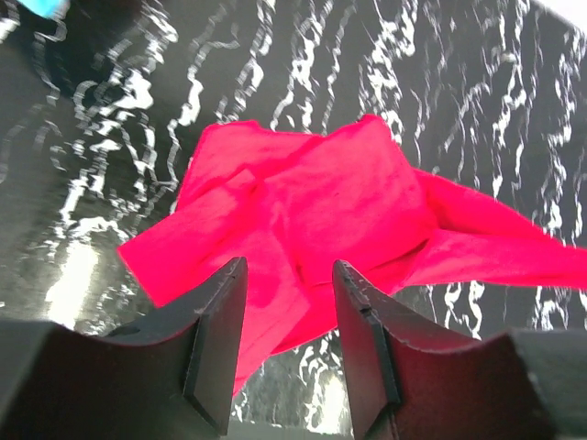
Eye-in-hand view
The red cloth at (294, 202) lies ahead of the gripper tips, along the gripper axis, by 16.6 centimetres.
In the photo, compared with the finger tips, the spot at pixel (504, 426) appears lower.
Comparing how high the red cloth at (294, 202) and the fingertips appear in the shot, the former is higher.
